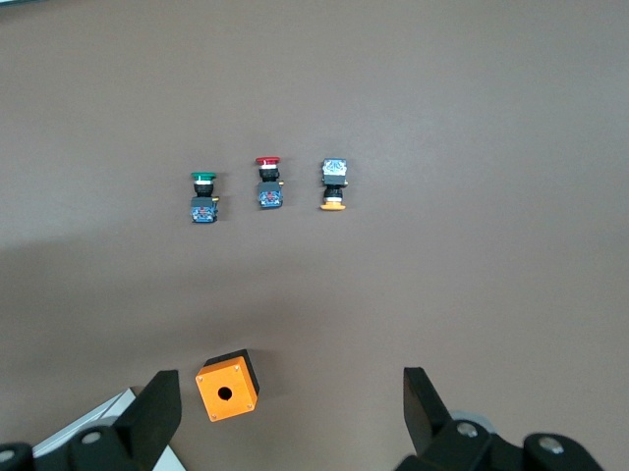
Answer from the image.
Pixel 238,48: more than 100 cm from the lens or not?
No
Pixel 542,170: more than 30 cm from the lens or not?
Yes
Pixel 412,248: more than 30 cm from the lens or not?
Yes
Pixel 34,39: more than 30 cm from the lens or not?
Yes
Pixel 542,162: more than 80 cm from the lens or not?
No
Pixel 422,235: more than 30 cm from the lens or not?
Yes
